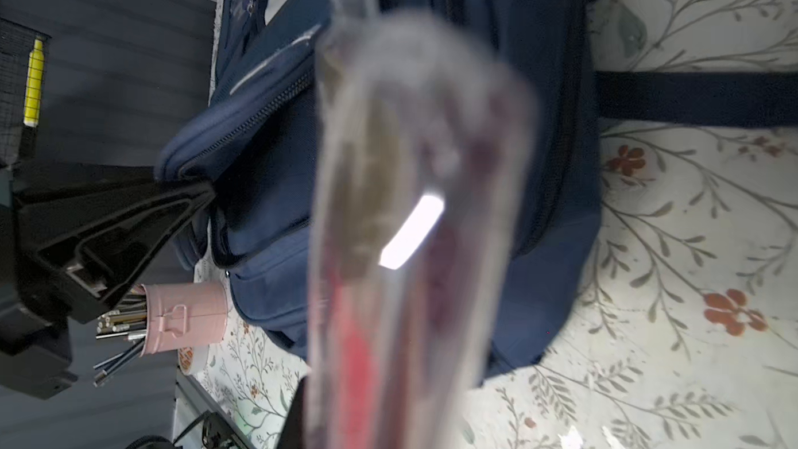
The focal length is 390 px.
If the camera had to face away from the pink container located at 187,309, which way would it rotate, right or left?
right
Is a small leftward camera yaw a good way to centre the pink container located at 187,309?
yes
